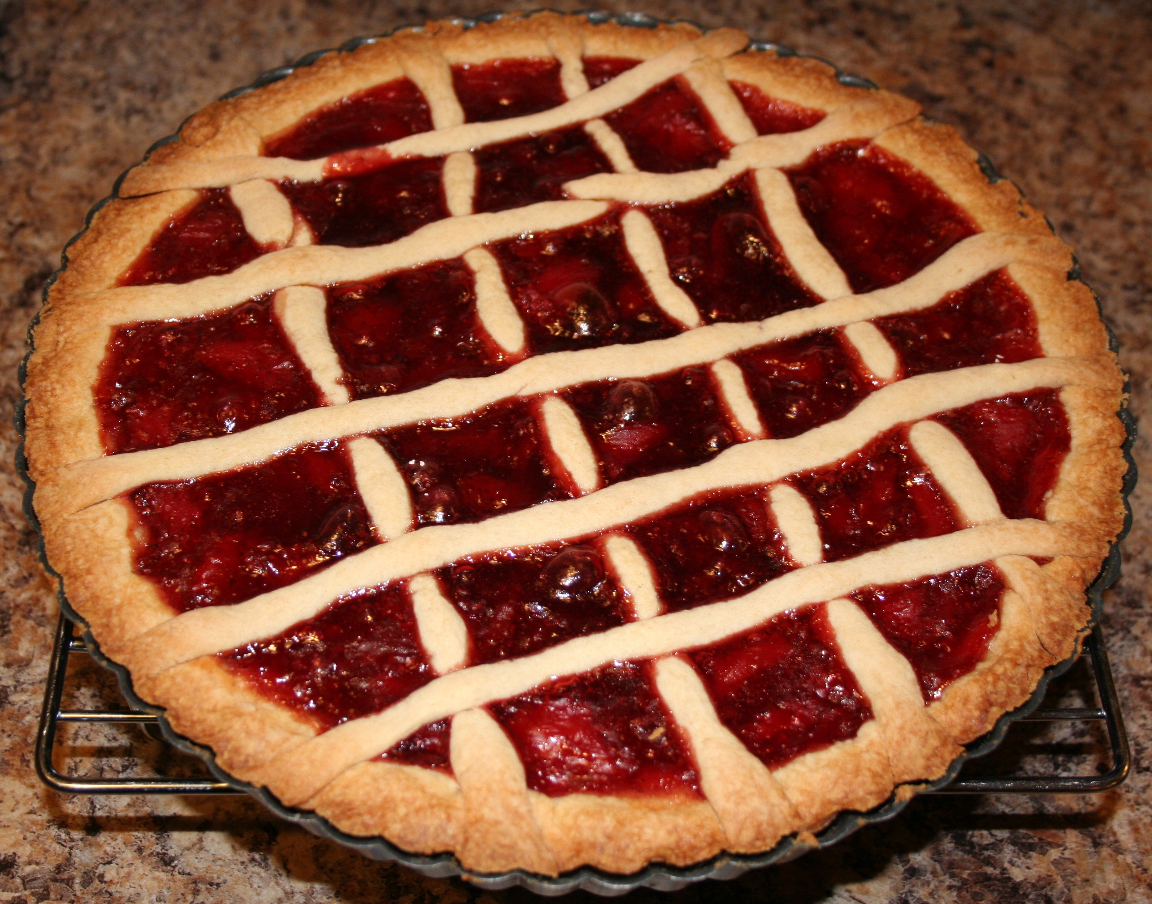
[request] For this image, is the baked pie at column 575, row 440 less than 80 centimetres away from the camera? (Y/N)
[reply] Y
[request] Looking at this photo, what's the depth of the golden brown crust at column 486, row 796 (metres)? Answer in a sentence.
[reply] The z-distance from the camera to the golden brown crust at column 486, row 796 is 0.374 metres.
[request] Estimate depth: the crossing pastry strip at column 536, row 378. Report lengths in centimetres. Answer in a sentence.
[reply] The crossing pastry strip at column 536, row 378 sits 42.1 centimetres from the camera.
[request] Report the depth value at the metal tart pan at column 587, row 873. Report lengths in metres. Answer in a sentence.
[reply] The z-distance from the camera to the metal tart pan at column 587, row 873 is 0.371 metres.
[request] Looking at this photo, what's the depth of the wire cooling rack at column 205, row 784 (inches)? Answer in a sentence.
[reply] The camera sees the wire cooling rack at column 205, row 784 at a depth of 15.4 inches.
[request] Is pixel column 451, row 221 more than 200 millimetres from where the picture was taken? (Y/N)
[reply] Y
